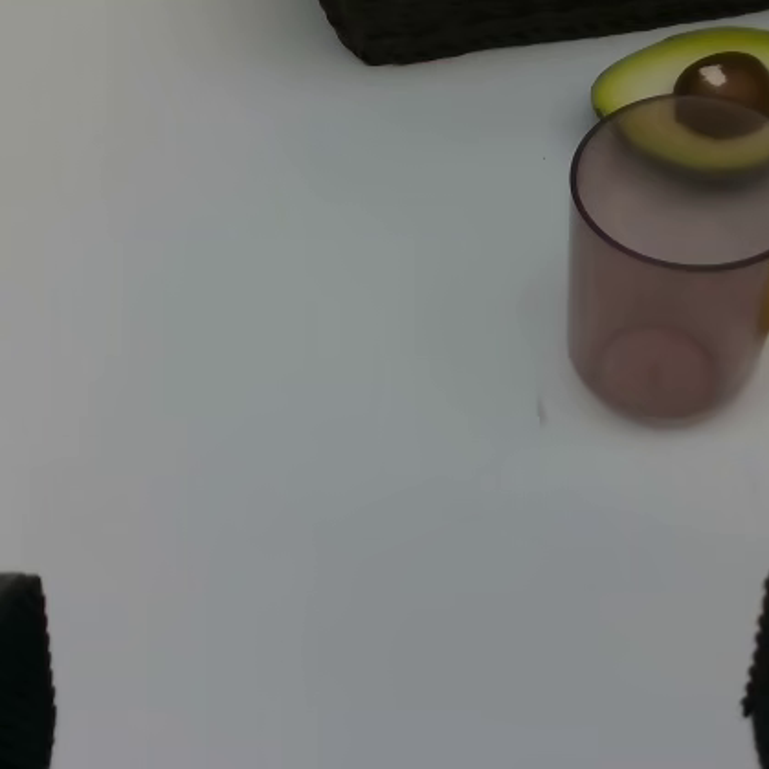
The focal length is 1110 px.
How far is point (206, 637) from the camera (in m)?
0.339
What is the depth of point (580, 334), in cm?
35.9
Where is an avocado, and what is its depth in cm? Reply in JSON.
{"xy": [760, 70], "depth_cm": 41.3}
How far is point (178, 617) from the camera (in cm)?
34.3
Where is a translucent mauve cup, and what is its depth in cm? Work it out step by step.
Pixel: (687, 222)
Edge pixels: (609, 406), (726, 101)
Size in pixels = sqrt((726 - 609)**2 + (406 - 101)**2) = 327 px
Real size ~ 10.4 cm
Distance from the camera = focal length * real size / size in pixels = 1110 * 10.4 / 327 = 35.3 cm
